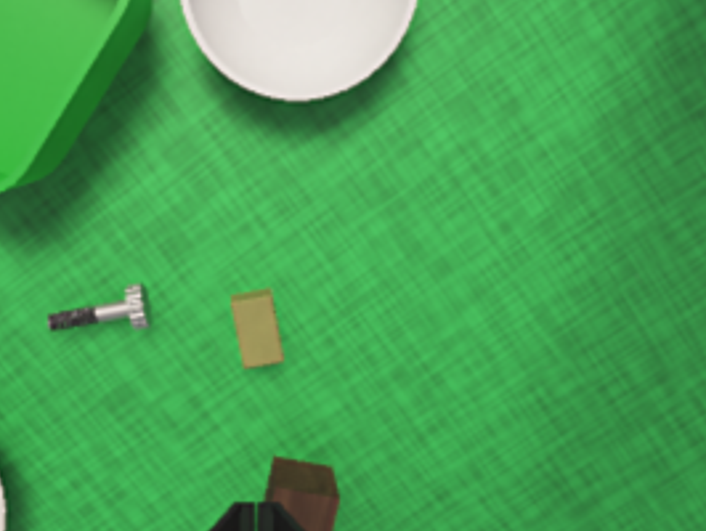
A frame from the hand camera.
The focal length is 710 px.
Operator: How far back from the lens is the block at (256, 327)?
Robot: About 36.0 cm.
Operator: The spot at (189, 359) is how far from the camera?
Robot: About 37.6 cm.
Operator: Depth estimate for the spot at (333, 139), please.
Robot: About 36.3 cm.
Operator: What distance separates the bolt at (107, 311) from the camera?
Robot: About 34.7 cm.
Operator: The spot at (163, 41) is how far from the camera?
Robot: About 33.9 cm.
Operator: Work out how far the spot at (587, 136) is from the camera's viewpoint.
Robot: About 38.3 cm.
Operator: Along the viewing direction, how far away is the spot at (131, 160)?
Robot: About 34.9 cm.
